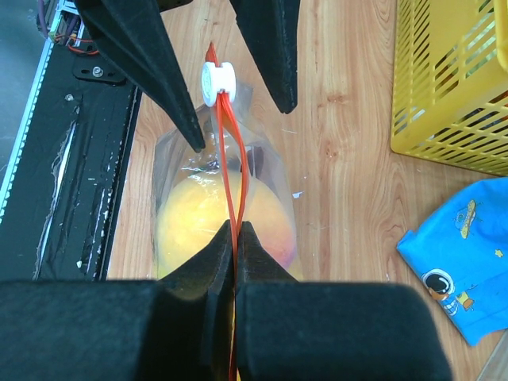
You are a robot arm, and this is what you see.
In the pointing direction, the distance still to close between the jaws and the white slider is 0.7 inches.
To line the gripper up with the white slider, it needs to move 0.2 inches to the left.
